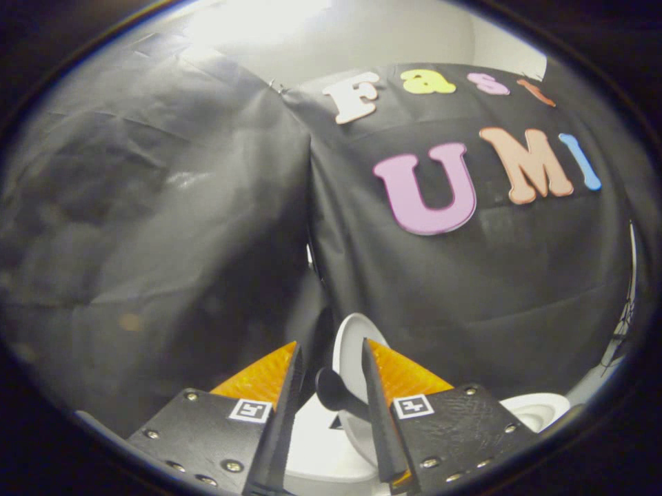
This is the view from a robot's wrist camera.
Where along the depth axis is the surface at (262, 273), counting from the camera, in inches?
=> About 17.5 in from the camera.
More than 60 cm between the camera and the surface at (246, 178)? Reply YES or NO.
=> NO
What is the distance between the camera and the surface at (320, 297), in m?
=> Around 0.571 m.
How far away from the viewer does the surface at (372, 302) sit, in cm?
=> It's roughly 70.2 cm from the lens.
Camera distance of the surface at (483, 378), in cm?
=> Around 50.7 cm.
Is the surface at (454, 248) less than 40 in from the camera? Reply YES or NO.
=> YES
